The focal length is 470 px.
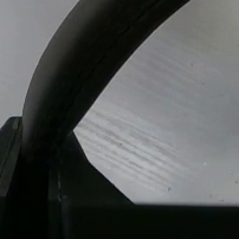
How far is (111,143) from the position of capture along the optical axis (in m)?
0.30

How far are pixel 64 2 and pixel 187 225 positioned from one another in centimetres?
22.4

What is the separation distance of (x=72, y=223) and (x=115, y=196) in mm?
51

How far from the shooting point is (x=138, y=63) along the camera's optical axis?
0.27 m

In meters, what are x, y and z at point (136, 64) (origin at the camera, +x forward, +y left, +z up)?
(0.274, -0.010, 0.032)

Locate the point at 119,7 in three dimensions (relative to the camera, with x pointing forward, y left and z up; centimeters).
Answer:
(9.5, 0.0, 2.3)

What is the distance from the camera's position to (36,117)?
0.10 m

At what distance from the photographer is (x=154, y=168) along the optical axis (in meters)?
0.32

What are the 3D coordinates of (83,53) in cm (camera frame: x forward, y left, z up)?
(9.7, 0.8, 1.4)

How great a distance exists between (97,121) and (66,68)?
19.1cm

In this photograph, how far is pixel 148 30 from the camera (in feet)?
0.32

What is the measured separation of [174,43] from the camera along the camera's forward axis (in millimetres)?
271

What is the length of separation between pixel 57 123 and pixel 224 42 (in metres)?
0.20

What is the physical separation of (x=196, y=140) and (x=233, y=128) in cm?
2.4

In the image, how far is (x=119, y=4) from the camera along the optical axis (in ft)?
0.31

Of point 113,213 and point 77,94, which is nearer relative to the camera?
point 113,213

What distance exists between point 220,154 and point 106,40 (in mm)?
238

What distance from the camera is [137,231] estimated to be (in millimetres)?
34

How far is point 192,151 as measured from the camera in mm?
315
